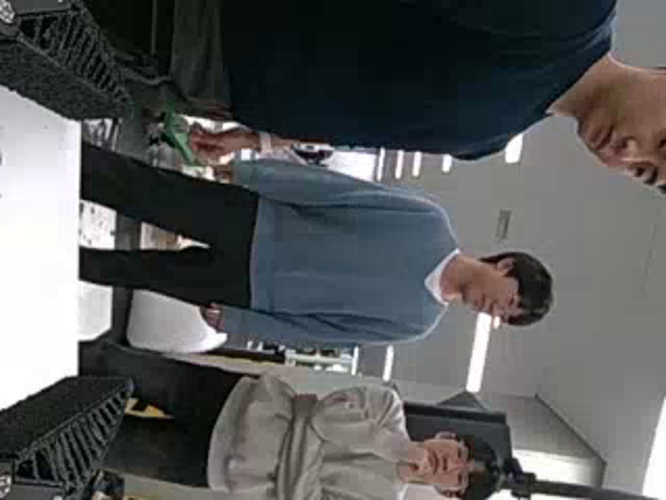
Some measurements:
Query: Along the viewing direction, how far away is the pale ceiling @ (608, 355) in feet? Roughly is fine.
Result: 9 ft
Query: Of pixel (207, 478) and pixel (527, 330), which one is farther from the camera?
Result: Pixel (527, 330)
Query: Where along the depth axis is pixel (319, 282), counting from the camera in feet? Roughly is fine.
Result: 4 ft
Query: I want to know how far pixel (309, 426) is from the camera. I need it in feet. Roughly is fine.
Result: 4 ft
